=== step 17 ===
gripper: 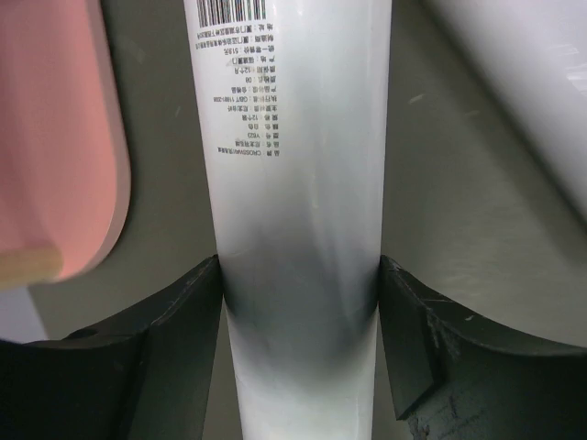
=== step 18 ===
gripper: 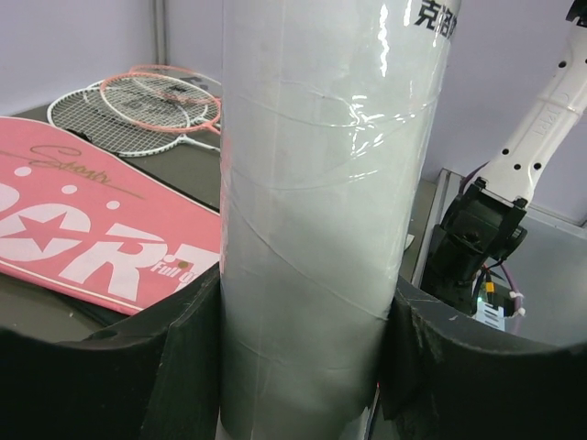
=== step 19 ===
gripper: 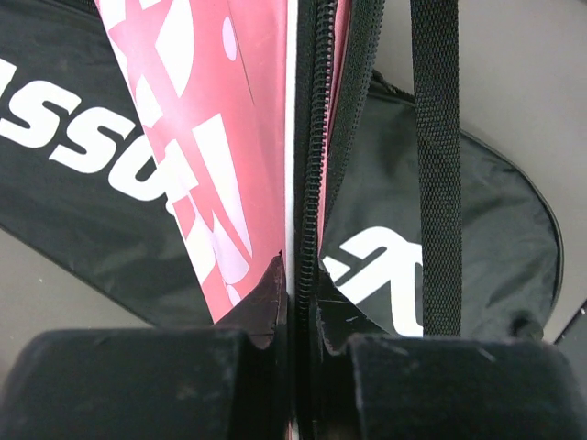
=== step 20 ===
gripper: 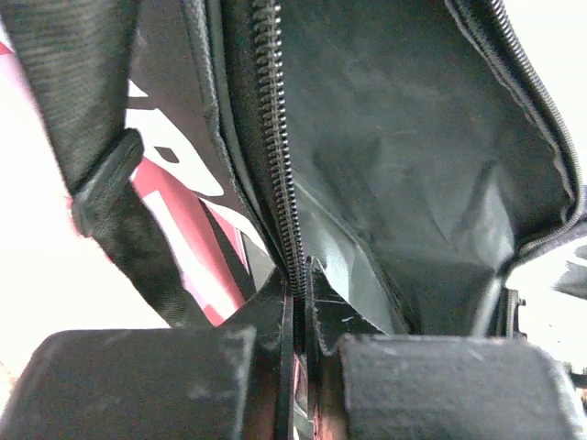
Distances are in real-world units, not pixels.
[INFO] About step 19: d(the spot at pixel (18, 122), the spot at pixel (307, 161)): 259 mm
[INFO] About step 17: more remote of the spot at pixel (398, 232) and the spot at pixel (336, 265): The spot at pixel (398, 232)
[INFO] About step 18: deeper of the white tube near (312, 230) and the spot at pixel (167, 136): The spot at pixel (167, 136)
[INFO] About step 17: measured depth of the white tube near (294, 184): 105 mm
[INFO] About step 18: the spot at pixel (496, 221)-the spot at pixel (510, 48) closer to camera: The spot at pixel (496, 221)
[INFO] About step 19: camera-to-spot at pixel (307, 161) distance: 93 mm
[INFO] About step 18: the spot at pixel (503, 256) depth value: 425 mm
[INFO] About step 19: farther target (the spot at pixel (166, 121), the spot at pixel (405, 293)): The spot at pixel (405, 293)
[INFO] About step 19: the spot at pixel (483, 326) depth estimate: 264 mm
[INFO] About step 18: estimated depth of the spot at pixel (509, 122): 672 mm
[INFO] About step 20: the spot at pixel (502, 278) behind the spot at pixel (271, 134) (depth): 116 mm
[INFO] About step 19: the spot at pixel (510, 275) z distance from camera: 263 mm
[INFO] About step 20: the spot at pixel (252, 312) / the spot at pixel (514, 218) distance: 165 mm
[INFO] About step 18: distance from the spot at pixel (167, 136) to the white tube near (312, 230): 618 mm
